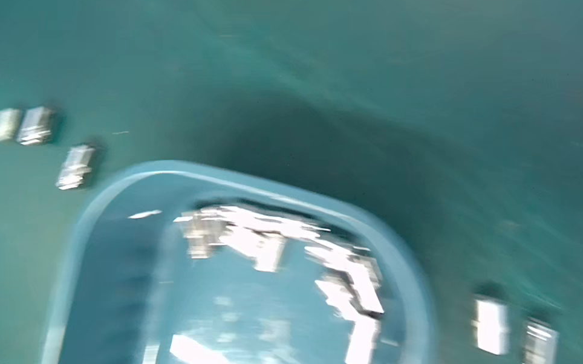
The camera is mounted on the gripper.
Operator: In this picture, how far from the camera is the storage box at <104, 326>?
A: 0.107 metres
B: 0.051 metres
C: 0.225 metres
Robot: C: 0.225 metres
Operator: Checking: how far is the spot at <528, 47> from my camera right now?
A: 0.155 metres
B: 0.217 metres
C: 0.306 metres
D: 0.430 metres
Robot: B: 0.217 metres
Operator: Judging from the image, how far is the storage box at <104, 326> from the spot at <528, 47>?
A: 0.270 metres
B: 0.578 metres
Robot: A: 0.270 metres
Operator: Which one is more distant from the lens: the spot at <52, 287> or the spot at <468, 250>?
A: the spot at <468, 250>
B: the spot at <52, 287>
Robot: B: the spot at <52, 287>
Operator: How far from the camera would you say the spot at <98, 166> is?
A: 0.531 metres
B: 0.126 metres
C: 1.090 metres
D: 0.259 metres
Robot: D: 0.259 metres
